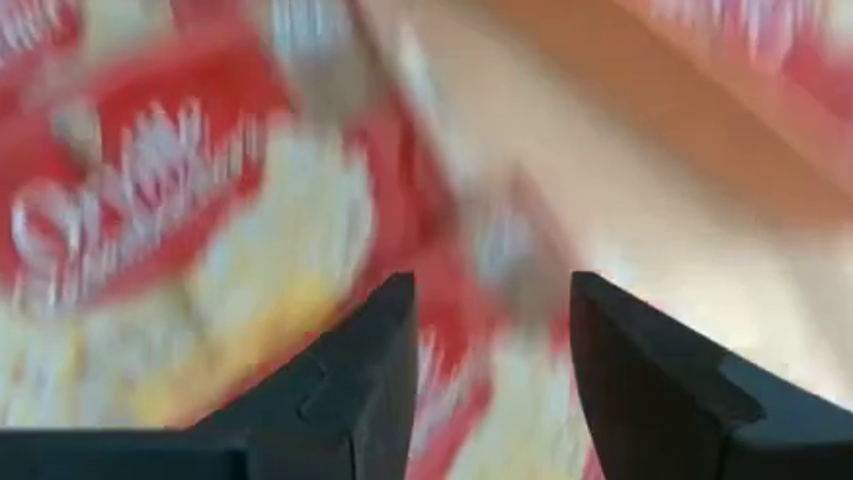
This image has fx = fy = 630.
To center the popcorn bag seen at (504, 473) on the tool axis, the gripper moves 1 cm right and 8 cm down.
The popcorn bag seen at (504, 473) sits 10 cm from the gripper's fingertips.
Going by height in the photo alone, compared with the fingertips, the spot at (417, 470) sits lower.
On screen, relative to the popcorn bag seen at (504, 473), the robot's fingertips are higher.
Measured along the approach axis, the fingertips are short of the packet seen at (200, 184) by 6 cm.
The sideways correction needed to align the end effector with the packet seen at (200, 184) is 7 cm left.
